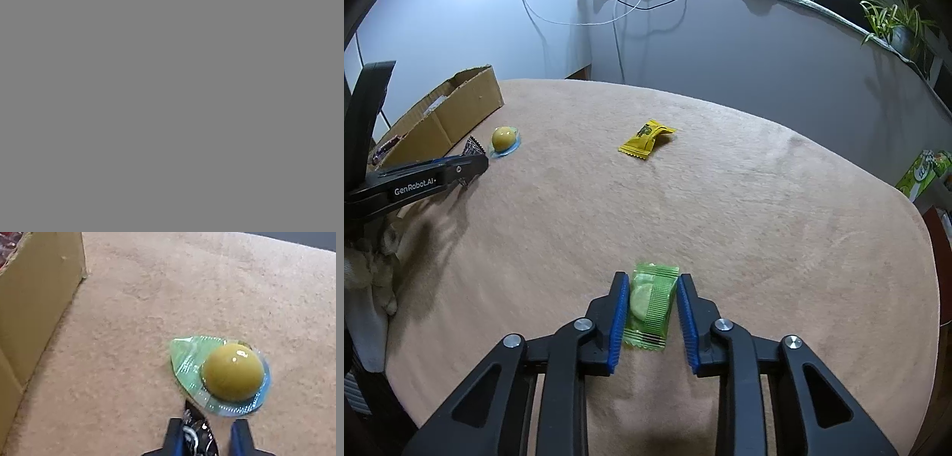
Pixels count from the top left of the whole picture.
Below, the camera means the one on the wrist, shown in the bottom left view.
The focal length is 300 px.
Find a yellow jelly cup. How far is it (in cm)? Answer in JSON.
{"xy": [232, 376], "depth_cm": 12.9}
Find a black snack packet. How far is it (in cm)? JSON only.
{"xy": [203, 454], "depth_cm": 10.8}
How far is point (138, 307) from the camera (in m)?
0.167
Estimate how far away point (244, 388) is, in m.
0.130
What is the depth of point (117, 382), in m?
0.135
